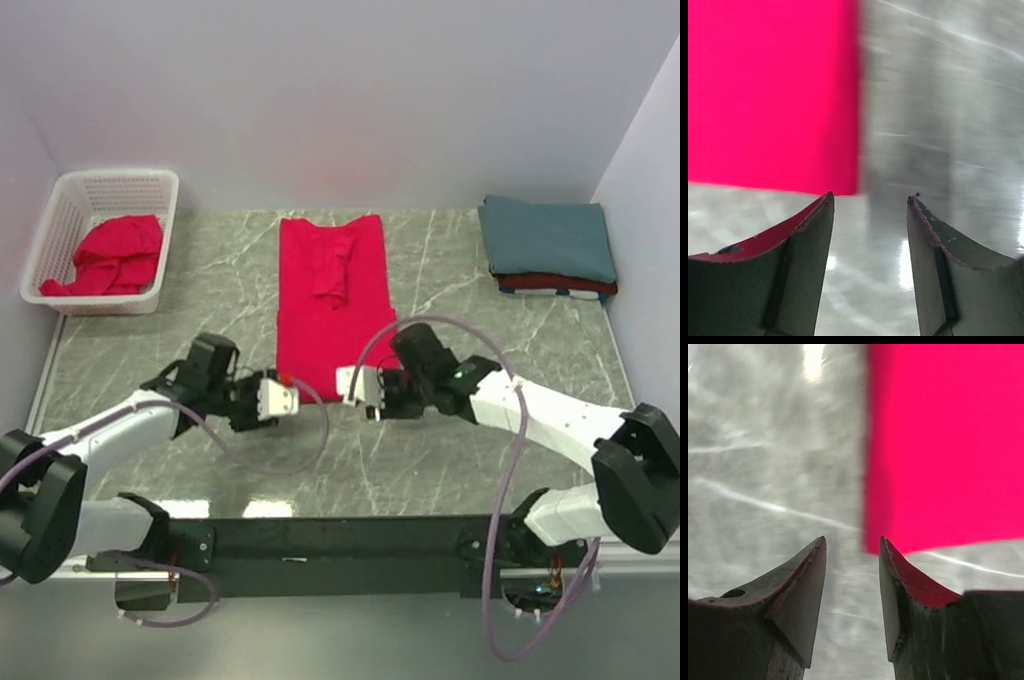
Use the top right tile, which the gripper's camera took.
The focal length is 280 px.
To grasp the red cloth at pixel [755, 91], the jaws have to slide left.
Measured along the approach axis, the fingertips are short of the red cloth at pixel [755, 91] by 9.7 cm.
